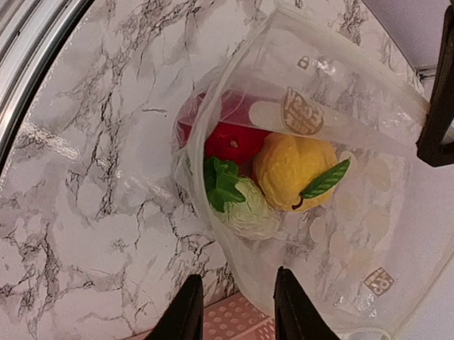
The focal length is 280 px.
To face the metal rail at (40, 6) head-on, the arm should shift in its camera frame up.
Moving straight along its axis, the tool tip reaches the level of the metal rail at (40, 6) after 7.7 inches.
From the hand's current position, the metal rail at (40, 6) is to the left.
